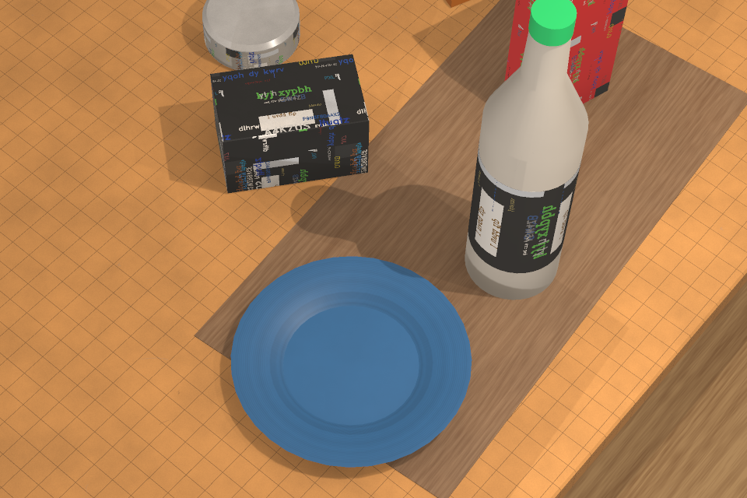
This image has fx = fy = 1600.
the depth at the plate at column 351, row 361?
It's roughly 4.1 ft from the lens.
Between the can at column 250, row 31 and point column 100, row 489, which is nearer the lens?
Point column 100, row 489, by the look of it.
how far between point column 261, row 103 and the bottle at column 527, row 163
That's roughly 0.9 ft.
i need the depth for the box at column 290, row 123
Around 4.2 ft.
